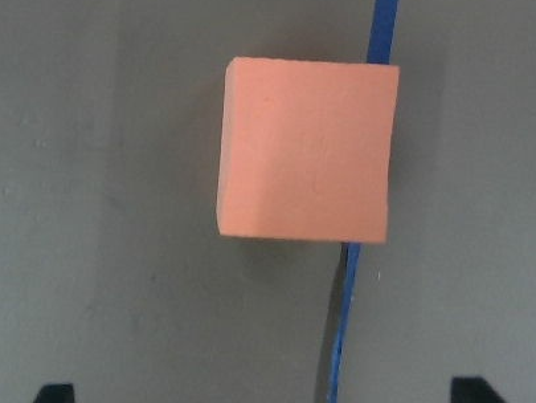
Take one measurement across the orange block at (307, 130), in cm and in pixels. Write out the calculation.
Real size ≈ 6.1 cm
Edges: (301, 238), (312, 62)
Apparent size = √((312 - 301)² + (238 - 62)²) = 176 px
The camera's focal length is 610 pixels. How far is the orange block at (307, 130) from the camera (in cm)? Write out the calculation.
Depth = focal length · real size / apparent size = 610 · 6.1 / 176 = 21.1 cm
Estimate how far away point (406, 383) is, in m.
0.28
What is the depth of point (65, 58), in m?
0.27
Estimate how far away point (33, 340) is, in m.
0.28
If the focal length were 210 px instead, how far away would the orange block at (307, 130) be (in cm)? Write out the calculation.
Depth = focal length · real size / apparent size = 210 · 6.1 / 176 = 7.3 cm
